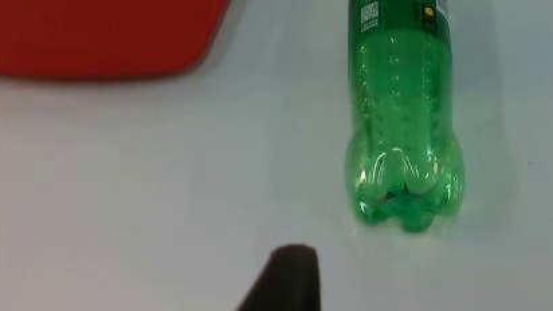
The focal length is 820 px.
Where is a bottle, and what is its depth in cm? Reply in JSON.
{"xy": [404, 160], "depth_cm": 41.8}
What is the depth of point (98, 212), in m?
0.457
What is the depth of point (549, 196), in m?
0.444
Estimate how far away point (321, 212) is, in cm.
44.7
